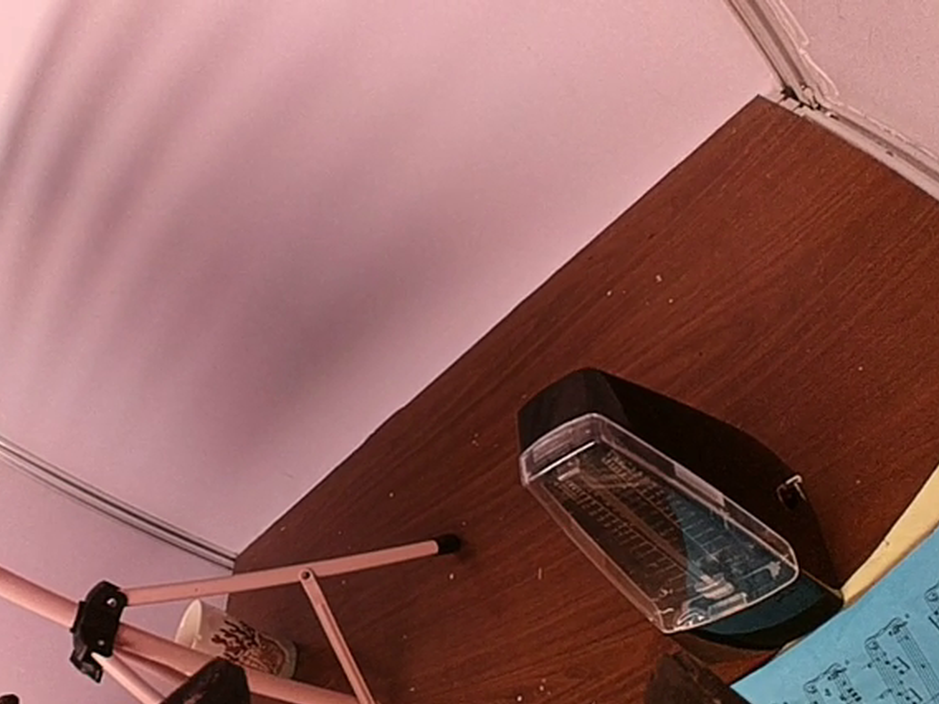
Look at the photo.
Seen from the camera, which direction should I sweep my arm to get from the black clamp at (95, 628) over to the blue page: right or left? right
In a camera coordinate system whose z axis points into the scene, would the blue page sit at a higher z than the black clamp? no
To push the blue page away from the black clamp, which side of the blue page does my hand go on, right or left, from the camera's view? left
